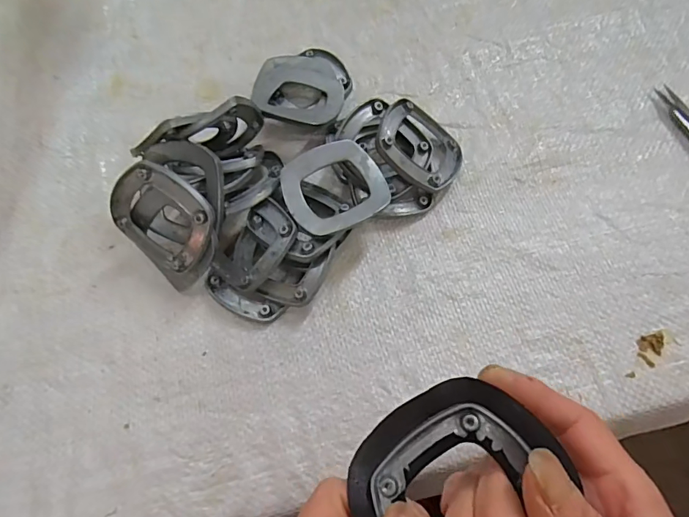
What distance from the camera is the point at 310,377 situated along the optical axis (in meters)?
0.27

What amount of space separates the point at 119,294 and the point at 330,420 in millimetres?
158

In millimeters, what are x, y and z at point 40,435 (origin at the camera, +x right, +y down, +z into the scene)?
(-176, 102, 264)

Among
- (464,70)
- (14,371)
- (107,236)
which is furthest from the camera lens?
(464,70)

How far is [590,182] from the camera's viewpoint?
12.20 inches

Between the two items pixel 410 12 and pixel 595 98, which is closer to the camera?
pixel 595 98

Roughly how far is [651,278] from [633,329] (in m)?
0.04

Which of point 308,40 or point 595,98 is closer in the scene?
point 595,98

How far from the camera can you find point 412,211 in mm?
306

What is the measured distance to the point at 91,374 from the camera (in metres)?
0.28

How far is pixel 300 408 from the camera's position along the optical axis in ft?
0.86

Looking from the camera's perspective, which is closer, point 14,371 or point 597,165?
point 14,371

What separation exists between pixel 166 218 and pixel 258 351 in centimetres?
10.0

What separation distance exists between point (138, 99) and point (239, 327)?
201mm

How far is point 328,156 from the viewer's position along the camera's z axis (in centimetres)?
28.7

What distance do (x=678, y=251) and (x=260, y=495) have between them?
0.956ft

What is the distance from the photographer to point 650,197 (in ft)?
1.00

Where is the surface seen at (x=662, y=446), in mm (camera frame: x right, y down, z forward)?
(631, 374, 908)

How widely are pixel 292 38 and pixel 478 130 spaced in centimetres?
16.8

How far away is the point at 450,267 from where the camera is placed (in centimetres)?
29.3

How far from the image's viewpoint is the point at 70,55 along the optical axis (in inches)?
13.98

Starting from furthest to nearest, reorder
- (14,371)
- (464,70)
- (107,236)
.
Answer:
(464,70)
(107,236)
(14,371)

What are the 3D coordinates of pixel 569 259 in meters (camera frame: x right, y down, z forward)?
(0.143, 0.001, 0.291)
